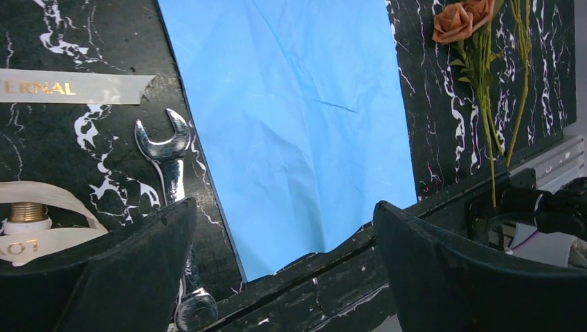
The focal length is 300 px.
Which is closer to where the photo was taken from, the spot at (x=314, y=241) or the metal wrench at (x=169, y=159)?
The metal wrench at (x=169, y=159)
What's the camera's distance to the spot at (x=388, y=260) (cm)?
12.7 cm
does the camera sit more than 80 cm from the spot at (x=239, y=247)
No
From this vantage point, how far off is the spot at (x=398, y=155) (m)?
0.404 m
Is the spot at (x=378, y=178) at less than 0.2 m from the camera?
No
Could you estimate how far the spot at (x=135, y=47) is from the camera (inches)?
10.3 in
